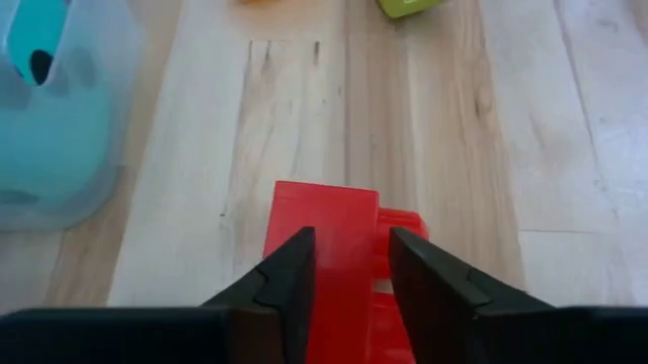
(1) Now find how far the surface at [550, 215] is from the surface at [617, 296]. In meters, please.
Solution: It's about 0.040 meters.
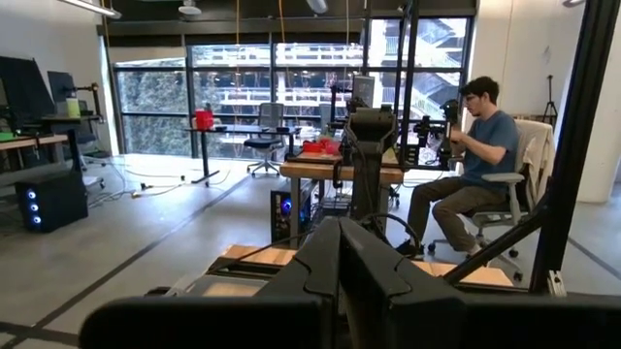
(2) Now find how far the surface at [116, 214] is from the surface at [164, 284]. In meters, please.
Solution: It's about 1.682 meters.
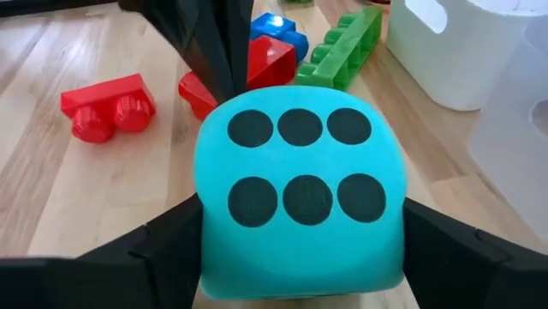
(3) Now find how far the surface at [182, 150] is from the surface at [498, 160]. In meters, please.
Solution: It's about 0.219 meters.
